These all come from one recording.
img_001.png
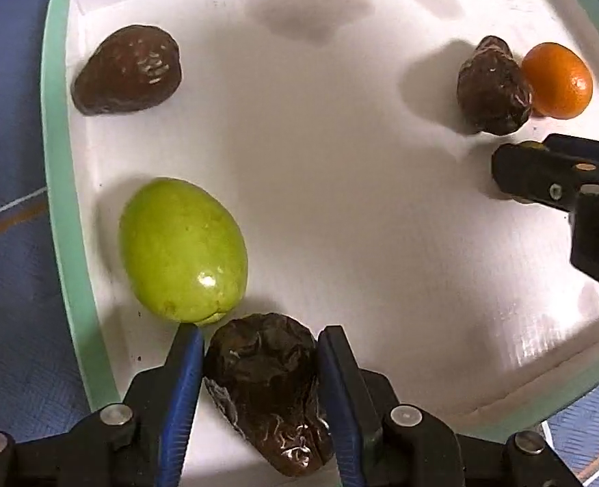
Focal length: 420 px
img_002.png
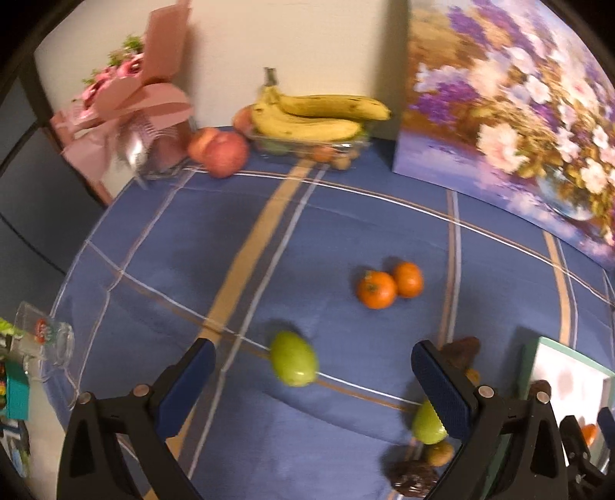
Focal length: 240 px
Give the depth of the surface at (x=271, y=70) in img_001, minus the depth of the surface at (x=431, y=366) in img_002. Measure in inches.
3.3 inches
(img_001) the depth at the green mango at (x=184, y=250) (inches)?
4.5 inches
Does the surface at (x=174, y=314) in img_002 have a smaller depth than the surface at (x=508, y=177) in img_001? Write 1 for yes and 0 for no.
0
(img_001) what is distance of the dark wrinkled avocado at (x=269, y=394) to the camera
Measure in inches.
4.3 inches
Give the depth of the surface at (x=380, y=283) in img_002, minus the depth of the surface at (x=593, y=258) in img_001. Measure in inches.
5.3 inches
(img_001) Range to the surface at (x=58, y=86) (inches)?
5.2 inches
